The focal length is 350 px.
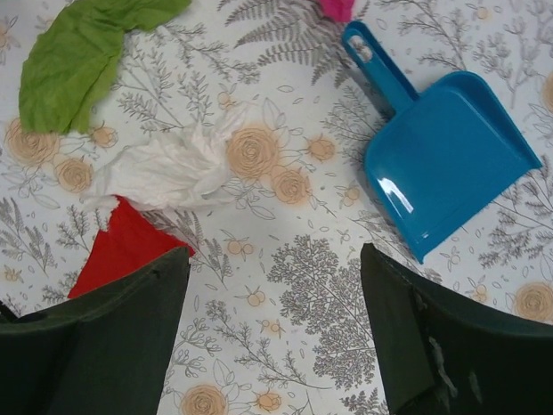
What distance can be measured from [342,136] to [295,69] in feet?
0.21

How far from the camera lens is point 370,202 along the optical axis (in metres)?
0.29

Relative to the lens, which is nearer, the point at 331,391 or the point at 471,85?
the point at 471,85

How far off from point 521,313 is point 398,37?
0.26m

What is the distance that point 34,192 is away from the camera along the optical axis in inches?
10.88

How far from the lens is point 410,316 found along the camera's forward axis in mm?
94

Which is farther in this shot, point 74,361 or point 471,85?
point 471,85

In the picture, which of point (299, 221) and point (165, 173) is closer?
point (165, 173)

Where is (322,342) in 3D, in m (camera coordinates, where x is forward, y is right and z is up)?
(0.299, 0.040, -0.116)

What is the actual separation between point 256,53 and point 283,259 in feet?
0.55

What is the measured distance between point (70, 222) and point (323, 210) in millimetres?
205

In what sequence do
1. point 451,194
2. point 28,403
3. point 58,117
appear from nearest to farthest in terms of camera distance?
point 28,403 → point 58,117 → point 451,194

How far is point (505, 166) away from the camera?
28.8 cm

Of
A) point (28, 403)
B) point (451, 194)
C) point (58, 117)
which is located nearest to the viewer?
point (28, 403)

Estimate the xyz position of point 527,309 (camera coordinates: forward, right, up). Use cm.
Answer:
(30.4, 22.2, -9.0)

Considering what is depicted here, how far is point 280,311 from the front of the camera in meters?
0.29

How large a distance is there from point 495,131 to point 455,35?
85 millimetres

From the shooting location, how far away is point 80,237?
11.08 inches

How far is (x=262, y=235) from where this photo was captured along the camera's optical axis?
0.29 m

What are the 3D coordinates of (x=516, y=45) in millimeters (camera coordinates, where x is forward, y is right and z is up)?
(283, 197, 132)

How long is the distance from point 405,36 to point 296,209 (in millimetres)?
164

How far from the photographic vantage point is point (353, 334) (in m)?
0.30

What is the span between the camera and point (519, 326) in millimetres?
68
